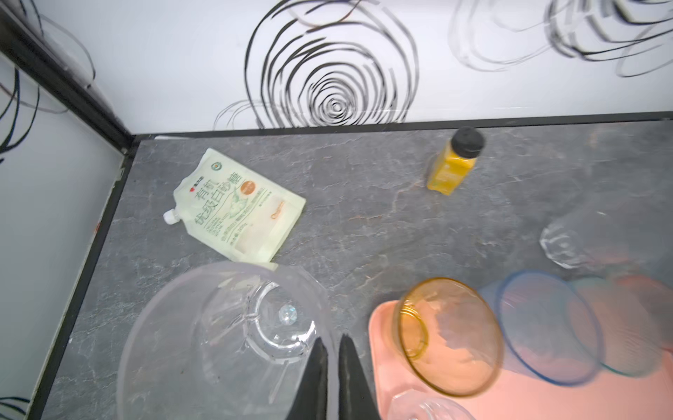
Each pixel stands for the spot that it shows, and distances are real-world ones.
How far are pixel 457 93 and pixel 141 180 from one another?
1.977 ft

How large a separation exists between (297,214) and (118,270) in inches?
10.90

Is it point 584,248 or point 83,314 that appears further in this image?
point 584,248

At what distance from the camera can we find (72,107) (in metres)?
0.394

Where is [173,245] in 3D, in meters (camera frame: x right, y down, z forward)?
(-0.253, 0.047, 0.369)

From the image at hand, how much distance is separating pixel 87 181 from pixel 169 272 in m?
0.247

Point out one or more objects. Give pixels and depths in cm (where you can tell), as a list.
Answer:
- held clear glass (225,338)
- grey table (364,218): 38.9 cm

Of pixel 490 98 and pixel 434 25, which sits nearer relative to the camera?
pixel 434 25

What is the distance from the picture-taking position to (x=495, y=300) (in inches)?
7.99

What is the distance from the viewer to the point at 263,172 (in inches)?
16.68

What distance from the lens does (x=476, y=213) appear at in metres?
0.393

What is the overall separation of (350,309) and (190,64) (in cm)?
44.7

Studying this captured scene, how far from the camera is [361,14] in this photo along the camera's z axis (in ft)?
1.132

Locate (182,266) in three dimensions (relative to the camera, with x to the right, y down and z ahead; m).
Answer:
(-0.230, 0.076, 0.356)

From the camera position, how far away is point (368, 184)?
41.6cm

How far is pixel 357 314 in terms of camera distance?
329 millimetres

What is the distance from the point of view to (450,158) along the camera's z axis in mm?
336
